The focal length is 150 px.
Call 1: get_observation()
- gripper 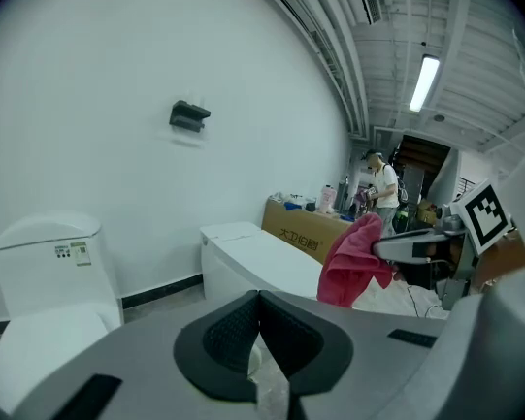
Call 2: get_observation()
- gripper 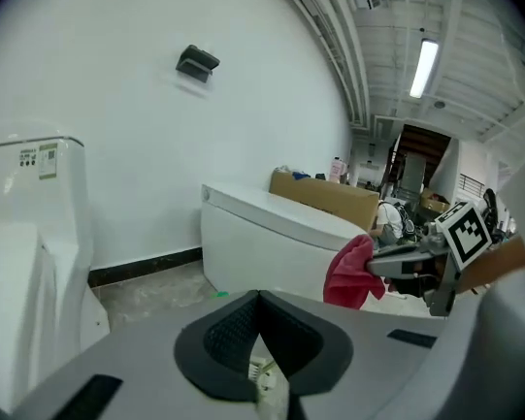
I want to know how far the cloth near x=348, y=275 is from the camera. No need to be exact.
About 21cm

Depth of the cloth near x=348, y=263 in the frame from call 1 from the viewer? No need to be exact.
About 19cm

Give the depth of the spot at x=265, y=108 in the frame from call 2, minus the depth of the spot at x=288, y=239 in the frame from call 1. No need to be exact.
-23cm

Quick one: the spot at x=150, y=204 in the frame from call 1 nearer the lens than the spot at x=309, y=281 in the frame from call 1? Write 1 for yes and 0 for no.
0

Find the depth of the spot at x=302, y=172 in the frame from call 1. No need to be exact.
About 172cm

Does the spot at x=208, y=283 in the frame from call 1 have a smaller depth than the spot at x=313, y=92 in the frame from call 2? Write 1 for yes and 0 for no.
1

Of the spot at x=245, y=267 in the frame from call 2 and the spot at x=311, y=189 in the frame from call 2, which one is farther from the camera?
The spot at x=311, y=189 in the frame from call 2

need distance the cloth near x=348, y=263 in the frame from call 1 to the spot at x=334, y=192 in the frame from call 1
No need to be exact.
About 124cm

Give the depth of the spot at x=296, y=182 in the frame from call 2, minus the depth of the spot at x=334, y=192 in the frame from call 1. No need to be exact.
-19cm

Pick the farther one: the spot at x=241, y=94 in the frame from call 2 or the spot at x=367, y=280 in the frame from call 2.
The spot at x=241, y=94 in the frame from call 2

